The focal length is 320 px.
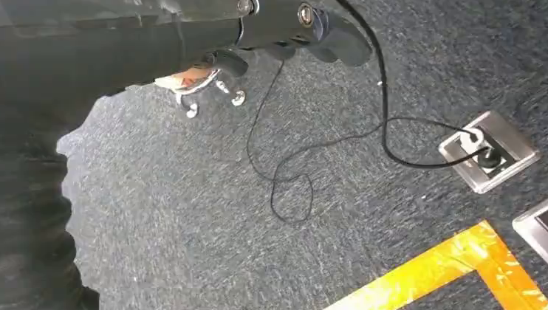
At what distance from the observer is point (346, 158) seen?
694mm

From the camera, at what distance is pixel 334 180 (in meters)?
0.695

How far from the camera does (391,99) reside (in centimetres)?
67.5

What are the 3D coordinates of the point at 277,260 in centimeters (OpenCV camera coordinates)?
(0.8, 24.1, 71.6)

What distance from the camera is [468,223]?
1.711 ft

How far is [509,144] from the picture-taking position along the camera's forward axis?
51.9 centimetres

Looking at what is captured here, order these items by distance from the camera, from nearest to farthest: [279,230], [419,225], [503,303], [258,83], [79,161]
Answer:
1. [503,303]
2. [419,225]
3. [279,230]
4. [258,83]
5. [79,161]

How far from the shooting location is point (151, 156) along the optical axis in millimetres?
1117

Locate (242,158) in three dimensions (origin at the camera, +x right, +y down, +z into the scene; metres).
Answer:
(-0.085, 0.009, 0.871)

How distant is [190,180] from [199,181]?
39mm

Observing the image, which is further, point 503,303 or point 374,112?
point 374,112

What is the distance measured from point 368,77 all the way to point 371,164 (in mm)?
211

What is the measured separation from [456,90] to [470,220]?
0.253 metres

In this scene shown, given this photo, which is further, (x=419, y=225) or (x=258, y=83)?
(x=258, y=83)

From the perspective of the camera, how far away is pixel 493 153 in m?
0.522

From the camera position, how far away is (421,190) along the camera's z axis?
0.583 metres

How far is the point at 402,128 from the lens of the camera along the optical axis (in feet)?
2.103

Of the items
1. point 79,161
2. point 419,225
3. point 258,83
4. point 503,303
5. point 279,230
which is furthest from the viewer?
point 79,161

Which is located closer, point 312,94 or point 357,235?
point 357,235

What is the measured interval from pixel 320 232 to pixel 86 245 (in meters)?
0.949

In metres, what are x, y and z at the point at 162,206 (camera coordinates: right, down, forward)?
(-0.348, 0.161, 1.005)

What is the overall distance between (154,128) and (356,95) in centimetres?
75.3

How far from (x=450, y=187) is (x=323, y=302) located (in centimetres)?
33.1
